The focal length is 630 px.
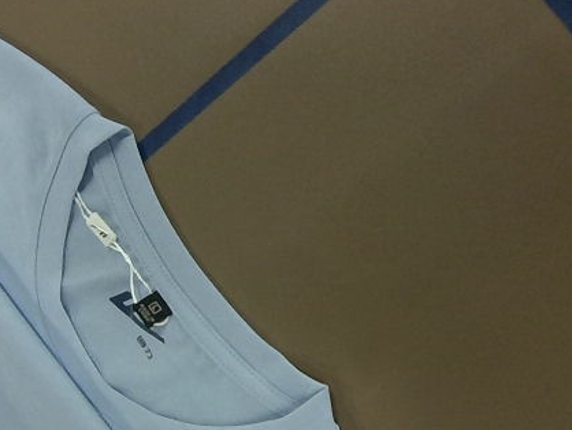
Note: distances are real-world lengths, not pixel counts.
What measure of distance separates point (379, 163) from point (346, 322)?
0.242 ft

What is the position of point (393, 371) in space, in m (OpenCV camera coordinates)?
(0.048, 0.071, 0.284)

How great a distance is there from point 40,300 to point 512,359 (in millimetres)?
241

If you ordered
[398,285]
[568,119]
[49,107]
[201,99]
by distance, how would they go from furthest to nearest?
[49,107] > [201,99] > [398,285] > [568,119]

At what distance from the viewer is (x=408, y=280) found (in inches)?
11.09

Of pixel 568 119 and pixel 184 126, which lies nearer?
pixel 568 119

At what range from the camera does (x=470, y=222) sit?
0.273 m

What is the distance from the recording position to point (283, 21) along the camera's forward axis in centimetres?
29.7

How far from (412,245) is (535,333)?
62 millimetres

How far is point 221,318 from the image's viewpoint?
309 mm

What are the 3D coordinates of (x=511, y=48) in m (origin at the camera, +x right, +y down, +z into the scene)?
(0.093, -0.069, 0.267)

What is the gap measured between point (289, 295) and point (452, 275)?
0.246ft

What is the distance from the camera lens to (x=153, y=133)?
0.318 meters

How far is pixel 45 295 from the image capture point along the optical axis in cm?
33.9

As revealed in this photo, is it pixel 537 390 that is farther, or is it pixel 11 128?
pixel 11 128

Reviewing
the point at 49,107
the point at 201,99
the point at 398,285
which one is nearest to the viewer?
the point at 398,285

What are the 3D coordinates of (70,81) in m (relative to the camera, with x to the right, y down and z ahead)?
(-0.113, -0.070, 0.332)

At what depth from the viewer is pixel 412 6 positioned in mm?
279

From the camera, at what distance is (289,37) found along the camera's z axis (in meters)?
0.296

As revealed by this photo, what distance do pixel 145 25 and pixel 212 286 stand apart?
13.5 centimetres

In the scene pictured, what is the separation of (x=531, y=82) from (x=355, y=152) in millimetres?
78

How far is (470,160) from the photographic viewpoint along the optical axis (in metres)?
0.273

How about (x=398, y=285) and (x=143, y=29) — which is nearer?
(x=398, y=285)
